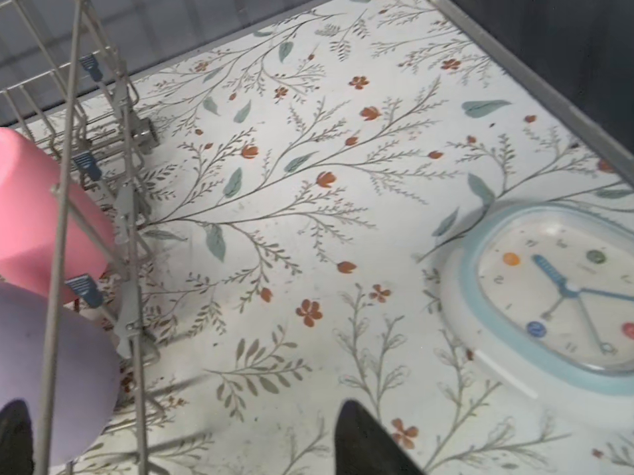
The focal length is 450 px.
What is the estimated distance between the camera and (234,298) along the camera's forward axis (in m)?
0.33

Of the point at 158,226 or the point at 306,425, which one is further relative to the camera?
the point at 158,226

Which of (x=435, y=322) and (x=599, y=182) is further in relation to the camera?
(x=599, y=182)

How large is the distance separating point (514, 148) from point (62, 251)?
318 millimetres

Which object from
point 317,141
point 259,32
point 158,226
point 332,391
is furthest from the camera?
point 259,32

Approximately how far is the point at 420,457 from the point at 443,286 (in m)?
0.09

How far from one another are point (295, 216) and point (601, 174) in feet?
0.63

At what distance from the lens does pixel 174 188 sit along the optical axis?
385 mm

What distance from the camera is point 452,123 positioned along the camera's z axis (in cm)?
38.6

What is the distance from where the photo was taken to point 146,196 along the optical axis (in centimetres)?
38.4

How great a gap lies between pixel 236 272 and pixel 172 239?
64 millimetres

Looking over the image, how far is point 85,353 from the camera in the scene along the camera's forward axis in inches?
8.81

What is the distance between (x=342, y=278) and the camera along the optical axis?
326mm

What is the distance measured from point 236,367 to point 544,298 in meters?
0.17

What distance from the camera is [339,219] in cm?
35.0

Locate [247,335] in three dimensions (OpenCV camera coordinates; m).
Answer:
(-0.049, 0.061, 0.310)

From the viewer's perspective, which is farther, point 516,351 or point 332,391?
point 332,391

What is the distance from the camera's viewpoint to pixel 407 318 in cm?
30.9

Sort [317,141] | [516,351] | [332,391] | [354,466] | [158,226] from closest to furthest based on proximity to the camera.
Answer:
[354,466] → [516,351] → [332,391] → [158,226] → [317,141]

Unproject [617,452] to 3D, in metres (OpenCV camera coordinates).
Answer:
(0.129, 0.088, 0.271)

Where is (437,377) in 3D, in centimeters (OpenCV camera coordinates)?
(6.0, 7.0, 29.1)

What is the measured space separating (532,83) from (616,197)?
6.21 inches

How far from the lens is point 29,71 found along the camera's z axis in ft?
1.51
